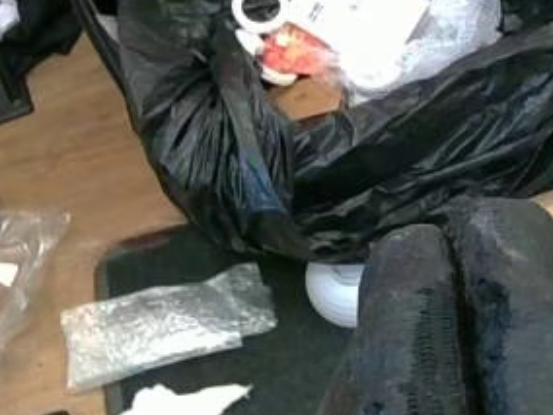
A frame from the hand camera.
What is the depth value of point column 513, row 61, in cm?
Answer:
76 cm.
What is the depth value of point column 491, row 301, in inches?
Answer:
3 in.
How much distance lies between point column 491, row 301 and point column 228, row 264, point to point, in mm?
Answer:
834 mm.
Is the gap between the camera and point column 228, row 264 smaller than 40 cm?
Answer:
No.
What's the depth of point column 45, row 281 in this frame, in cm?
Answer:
94 cm.
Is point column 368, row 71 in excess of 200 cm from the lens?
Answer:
No.
